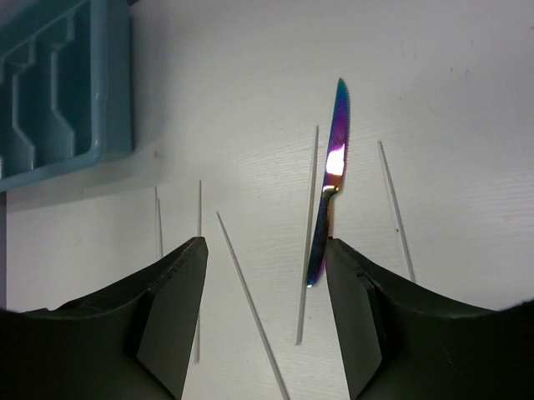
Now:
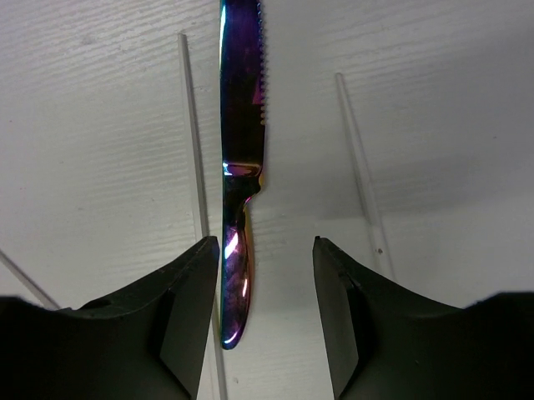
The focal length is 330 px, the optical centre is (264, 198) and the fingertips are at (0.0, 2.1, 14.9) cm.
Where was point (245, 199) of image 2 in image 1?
[331, 196]
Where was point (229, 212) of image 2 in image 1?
[323, 202]
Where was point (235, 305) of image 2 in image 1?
[317, 254]
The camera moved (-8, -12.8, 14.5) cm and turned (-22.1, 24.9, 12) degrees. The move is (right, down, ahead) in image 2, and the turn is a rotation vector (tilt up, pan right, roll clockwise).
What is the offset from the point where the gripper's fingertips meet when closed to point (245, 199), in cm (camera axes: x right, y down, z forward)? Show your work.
Same point in image 1: (331, 196)
Lens distortion: small
Without the rotation = (331, 196) rotated by (22.1, -24.9, -12) degrees = (167, 60)
Disparity in y = 60 - 199 = -139 px
Pixels from centre = 60 - 198 = -138 px
Depth = (focal length * move down - pixels from centre * move ahead) / disparity = (330 * (-12.8) - (-138) * 14.5) / (-139) = (-4224 - (-2001)) / (-139) = -2223 / (-139) = 16.0 cm
Right of the camera = (x - centre x) * depth / focal length = (245 - 264) * 16.0 / 330 = -0.9 cm
Down from the camera = (y - centre y) * depth / focal length = (199 - 198) * 16.0 / 330 = 0.0 cm
Offset = (right, down, depth) - fingertips = (-0.9, 0.0, 16.0) - (0.0, 2.1, 14.9) = (-0.9, -2.1, 1.1) cm
Would the fingertips close on that exact spot? no
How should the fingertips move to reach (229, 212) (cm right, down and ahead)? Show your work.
Same point in image 1: (323, 202)
Lens distortion: small
Without the rotation = (323, 202) rotated by (22.1, -24.9, -12) degrees = (160, 68)
Disparity in y = 68 - 212 = -144 px
Pixels from centre = 68 - 198 = -130 px
Depth = (focal length * move down - pixels from centre * move ahead) / disparity = (330 * (-12.8) - (-130) * 14.5) / (-144) = (-4224 - (-1885)) / (-144) = -2339 / (-144) = 16.2 cm
Right of the camera = (x - centre x) * depth / focal length = (229 - 264) * 16.2 / 330 = -1.7 cm
Down from the camera = (y - centre y) * depth / focal length = (212 - 198) * 16.2 / 330 = 0.7 cm
Offset = (right, down, depth) - fingertips = (-1.7, 0.7, 16.2) - (0.0, 2.1, 14.9) = (-1.7, -1.4, 1.3) cm
Would the fingertips close on that exact spot? no
